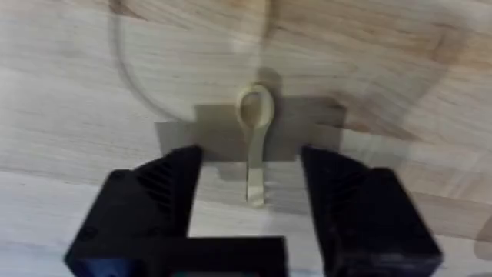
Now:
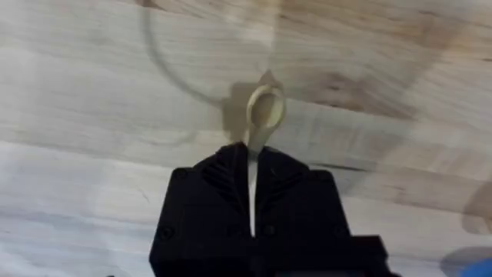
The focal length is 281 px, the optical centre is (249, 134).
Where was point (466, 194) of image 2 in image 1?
[479, 219]
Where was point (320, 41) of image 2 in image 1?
[323, 56]
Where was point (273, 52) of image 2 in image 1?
[269, 68]
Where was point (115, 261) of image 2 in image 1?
out of view
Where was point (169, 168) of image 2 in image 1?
hidden
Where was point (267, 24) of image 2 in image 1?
[263, 36]
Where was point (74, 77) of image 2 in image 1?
[43, 94]
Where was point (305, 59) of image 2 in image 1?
[305, 75]
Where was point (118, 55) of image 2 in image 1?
[92, 70]
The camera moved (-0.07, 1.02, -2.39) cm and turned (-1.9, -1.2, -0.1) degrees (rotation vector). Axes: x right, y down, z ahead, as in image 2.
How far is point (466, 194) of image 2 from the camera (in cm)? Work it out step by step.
Same point in image 1: (479, 219)
Lens distortion: small
With the camera's turn undone = (479, 219) rotated by (1.9, 1.2, 0.1) degrees = (487, 211)
Disparity in x = 487 - 466 = 21 px
Pixels from centre = 487 - 249 = 238 px
Depth = (focal length * move right - pixels from centre * move ahead) / disparity = (281 * (-0.07) - 238 * (-2.39)) / 21 = (-19.67 - (-568.82)) / 21 = 549.15 / 21 = 26.1 cm
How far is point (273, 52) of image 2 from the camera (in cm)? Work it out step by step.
Same point in image 1: (269, 68)
Lens distortion: small
With the camera's turn undone = (269, 68) rotated by (1.9, 1.2, 0.1) degrees = (275, 58)
Disparity in y = 58 - 52 = 6 px, too small to triangulate
Depth: about 19.4 cm
